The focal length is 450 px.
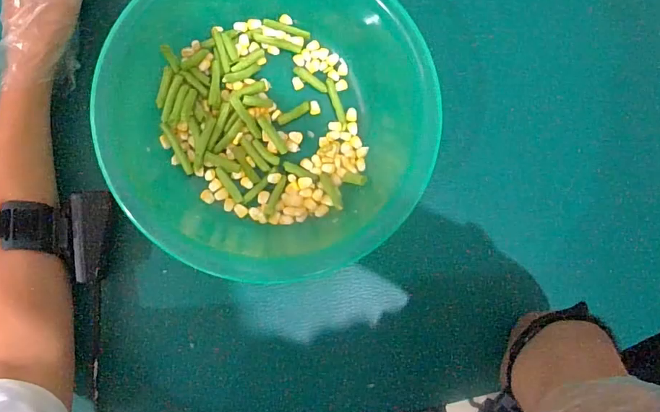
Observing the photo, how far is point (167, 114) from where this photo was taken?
1.051 feet

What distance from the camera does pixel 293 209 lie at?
1.128 ft

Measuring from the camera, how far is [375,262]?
359 millimetres

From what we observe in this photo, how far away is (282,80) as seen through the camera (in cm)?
34.8

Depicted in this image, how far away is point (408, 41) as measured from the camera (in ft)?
0.990

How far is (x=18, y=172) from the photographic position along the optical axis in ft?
0.854

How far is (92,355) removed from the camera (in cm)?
30.0

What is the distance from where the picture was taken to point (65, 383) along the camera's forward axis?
0.867 ft
